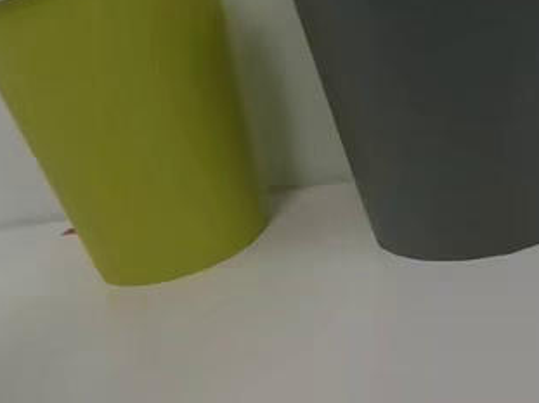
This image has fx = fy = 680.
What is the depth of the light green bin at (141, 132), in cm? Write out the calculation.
Real span ≈ 16.8 cm
Edges: (34, 154), (240, 94)
Span in pixels = √((240 − 34)² + (154 − 94)²) = 215 px
Distance from the camera = focal length × real span / span in pixels = 680 × 16.8 / 215 = 53.1 cm
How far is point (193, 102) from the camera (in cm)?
49.7
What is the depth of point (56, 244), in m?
0.729
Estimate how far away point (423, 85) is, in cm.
38.8
